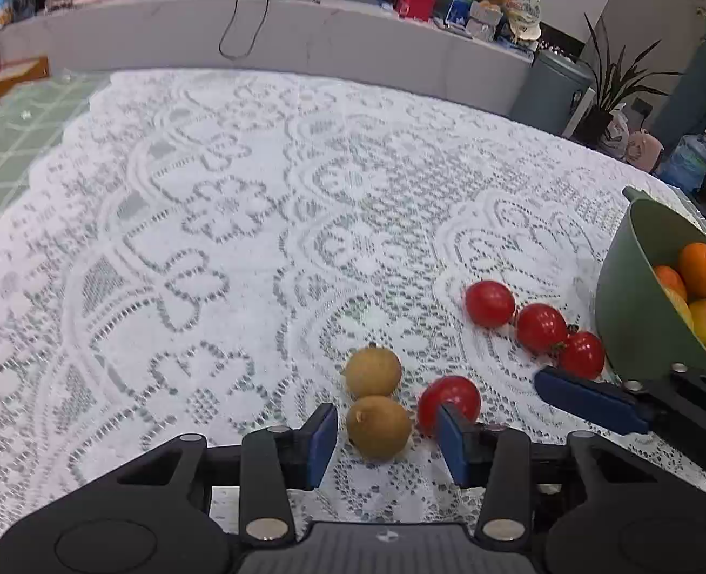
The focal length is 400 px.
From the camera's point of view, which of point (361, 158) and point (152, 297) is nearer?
point (152, 297)

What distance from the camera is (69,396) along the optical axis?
155 mm

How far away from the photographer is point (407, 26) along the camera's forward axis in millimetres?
1350

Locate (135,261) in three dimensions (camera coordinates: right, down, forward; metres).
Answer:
(-0.130, -0.017, 0.216)

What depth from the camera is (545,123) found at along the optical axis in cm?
146.1

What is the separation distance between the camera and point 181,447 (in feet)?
0.289

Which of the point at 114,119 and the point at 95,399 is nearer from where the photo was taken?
the point at 95,399

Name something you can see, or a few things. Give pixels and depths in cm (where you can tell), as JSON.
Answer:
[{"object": "round tan fruit", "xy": [378, 427], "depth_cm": 15.1}, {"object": "lace tablecloth", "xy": [223, 199]}, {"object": "white floral lace cloth", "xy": [223, 226]}, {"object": "sage-green bowl", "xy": [633, 301], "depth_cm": 19.9}]

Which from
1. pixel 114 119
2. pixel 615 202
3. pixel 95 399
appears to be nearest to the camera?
pixel 95 399

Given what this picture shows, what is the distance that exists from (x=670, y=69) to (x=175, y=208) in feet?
8.812

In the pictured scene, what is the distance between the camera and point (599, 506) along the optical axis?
5.4 centimetres

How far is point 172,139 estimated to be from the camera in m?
0.305

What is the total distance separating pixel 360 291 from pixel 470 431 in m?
0.134

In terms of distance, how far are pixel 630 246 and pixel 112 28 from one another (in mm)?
1822

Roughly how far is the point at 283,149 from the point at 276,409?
8.76 inches

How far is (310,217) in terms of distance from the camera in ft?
0.887

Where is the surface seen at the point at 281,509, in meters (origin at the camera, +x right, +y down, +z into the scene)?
(-0.014, 0.041, 0.066)

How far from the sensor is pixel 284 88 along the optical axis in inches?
15.94
